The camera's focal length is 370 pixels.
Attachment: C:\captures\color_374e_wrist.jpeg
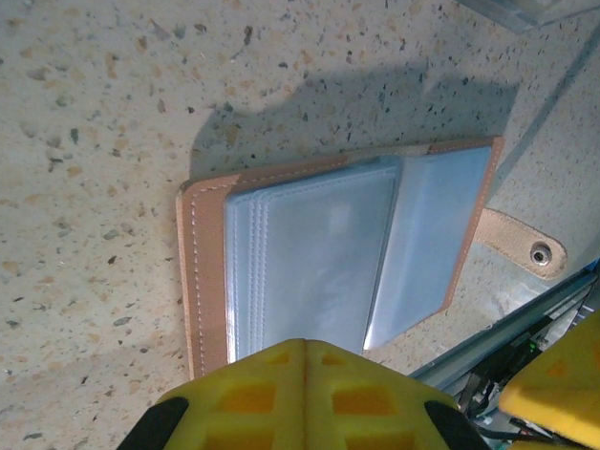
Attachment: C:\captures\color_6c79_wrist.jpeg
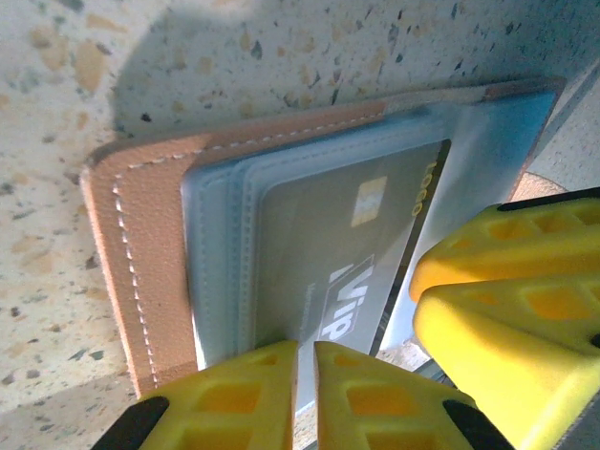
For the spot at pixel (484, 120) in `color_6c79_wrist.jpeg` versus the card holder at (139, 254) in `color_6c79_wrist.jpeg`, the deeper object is the spot at pixel (484, 120) in `color_6c79_wrist.jpeg`.
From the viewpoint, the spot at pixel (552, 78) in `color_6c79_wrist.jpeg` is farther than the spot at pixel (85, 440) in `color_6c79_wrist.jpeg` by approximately 5.7 cm.
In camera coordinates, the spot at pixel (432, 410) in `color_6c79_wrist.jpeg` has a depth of 6.0 cm.
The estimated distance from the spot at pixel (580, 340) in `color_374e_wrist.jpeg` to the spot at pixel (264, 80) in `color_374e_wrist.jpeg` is 11.7 cm.
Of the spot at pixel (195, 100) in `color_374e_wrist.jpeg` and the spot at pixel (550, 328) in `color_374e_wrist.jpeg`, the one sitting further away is the spot at pixel (550, 328) in `color_374e_wrist.jpeg`.
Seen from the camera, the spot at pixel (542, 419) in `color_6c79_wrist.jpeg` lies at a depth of 7.6 cm.
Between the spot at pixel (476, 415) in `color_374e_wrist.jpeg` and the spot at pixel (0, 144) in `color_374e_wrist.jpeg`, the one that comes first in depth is the spot at pixel (0, 144) in `color_374e_wrist.jpeg`.
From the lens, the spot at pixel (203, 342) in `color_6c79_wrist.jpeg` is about 7.5 cm away.
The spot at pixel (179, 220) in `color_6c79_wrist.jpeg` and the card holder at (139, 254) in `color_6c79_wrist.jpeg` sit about 0.8 cm from each other.
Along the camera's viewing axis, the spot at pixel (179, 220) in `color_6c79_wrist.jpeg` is 6.0 cm out.
